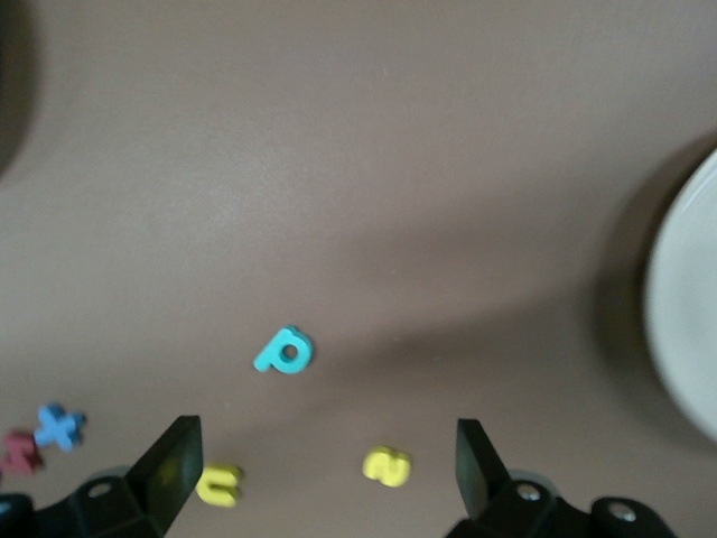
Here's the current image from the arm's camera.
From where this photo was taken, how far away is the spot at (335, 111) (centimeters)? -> 23.9 centimeters
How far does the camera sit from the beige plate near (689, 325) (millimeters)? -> 238 millimeters
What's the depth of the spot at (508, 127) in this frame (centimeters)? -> 23.5 centimeters
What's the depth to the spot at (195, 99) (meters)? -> 0.242 meters
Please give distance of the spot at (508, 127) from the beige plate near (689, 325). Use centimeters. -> 14.9 centimeters
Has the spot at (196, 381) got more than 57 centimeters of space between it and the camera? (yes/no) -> No
